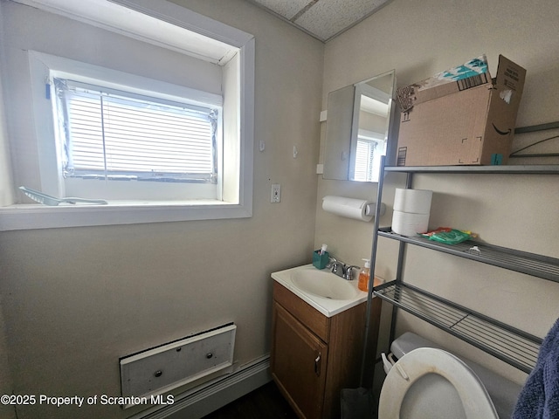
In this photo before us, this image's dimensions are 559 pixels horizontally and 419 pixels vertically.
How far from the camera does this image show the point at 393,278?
1167mm

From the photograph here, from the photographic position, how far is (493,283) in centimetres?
85

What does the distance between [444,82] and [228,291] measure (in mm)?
1416

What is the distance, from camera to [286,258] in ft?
5.02

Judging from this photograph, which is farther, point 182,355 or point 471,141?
point 182,355

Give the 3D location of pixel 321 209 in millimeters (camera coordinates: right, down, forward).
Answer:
(314, 3, 1603)

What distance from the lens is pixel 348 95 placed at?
132 centimetres

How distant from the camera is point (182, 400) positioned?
1.21m

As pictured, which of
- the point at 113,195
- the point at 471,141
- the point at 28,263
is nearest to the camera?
the point at 471,141

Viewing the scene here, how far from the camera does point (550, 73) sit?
72 centimetres

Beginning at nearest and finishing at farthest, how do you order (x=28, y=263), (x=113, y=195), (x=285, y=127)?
(x=28, y=263) → (x=113, y=195) → (x=285, y=127)

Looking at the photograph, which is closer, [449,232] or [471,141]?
[471,141]

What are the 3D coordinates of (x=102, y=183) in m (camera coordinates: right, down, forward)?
(-0.92, -0.13, 1.13)

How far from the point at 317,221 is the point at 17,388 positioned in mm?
1678

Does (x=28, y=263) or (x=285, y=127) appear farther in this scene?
(x=285, y=127)

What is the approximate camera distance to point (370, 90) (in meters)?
1.22

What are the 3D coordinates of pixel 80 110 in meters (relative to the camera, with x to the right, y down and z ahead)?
(-0.97, -0.48, 1.05)

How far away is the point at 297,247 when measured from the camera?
5.19ft

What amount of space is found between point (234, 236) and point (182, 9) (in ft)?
3.77

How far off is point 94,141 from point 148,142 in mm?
236

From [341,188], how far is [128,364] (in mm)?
1501

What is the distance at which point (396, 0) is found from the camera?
1.10 meters

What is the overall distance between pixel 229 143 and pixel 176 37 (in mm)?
572
